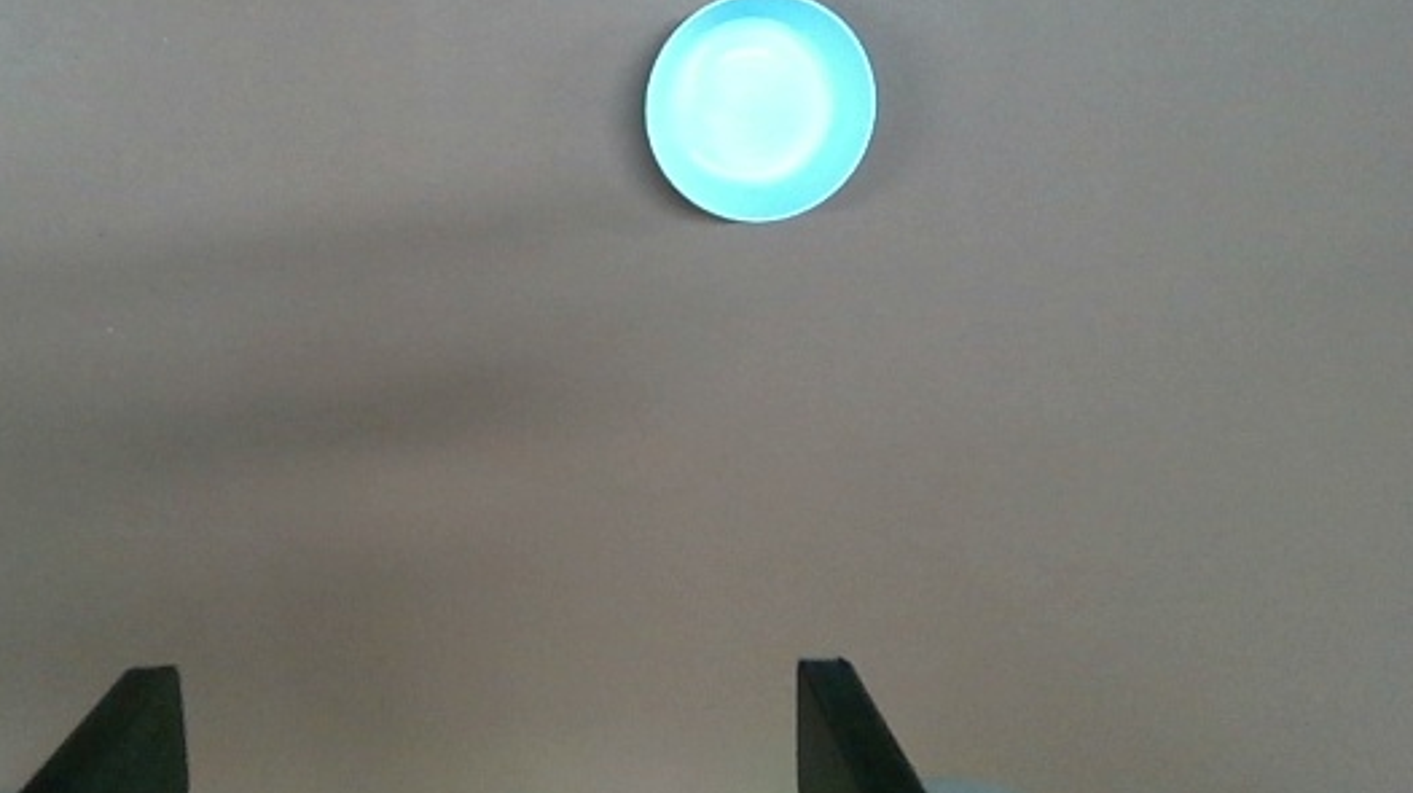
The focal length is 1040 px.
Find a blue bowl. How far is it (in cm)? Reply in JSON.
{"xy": [758, 108], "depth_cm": 57.7}
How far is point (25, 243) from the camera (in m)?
0.62
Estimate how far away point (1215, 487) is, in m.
0.62
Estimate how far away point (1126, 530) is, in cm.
63.1
